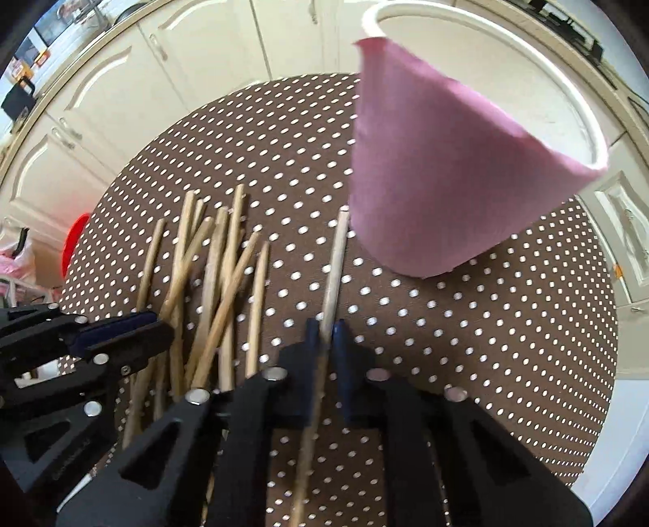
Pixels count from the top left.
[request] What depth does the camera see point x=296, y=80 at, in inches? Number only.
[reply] 7.1
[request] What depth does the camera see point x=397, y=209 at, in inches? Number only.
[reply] 3.2
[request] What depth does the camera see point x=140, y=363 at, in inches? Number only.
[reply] 3.1
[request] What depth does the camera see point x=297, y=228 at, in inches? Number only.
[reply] 5.7
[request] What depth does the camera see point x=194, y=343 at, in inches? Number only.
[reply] 4.8
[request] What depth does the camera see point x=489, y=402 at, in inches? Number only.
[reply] 4.4
